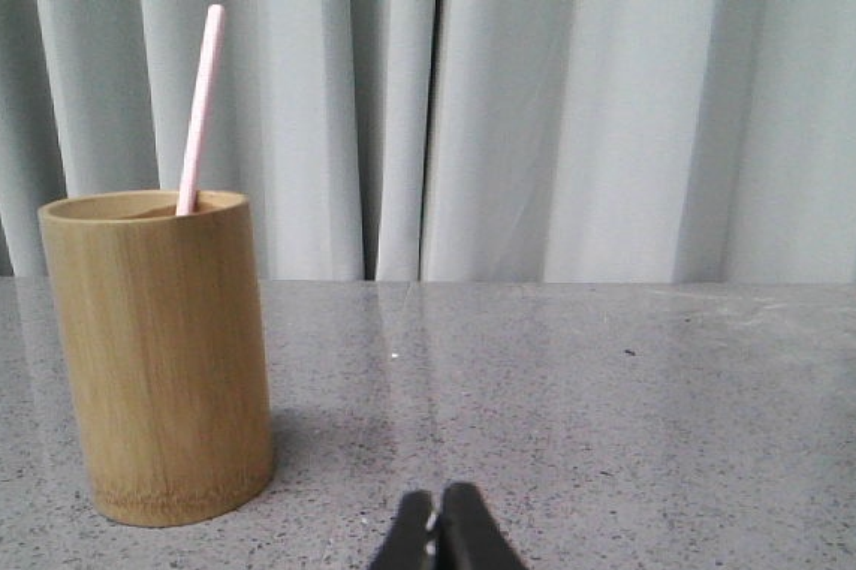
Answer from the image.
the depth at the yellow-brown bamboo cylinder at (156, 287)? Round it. 0.27 m
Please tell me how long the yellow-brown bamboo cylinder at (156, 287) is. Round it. 0.15 m
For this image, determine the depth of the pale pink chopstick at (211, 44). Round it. 0.30 m
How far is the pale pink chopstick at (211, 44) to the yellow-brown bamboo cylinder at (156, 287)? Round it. 0.11 m
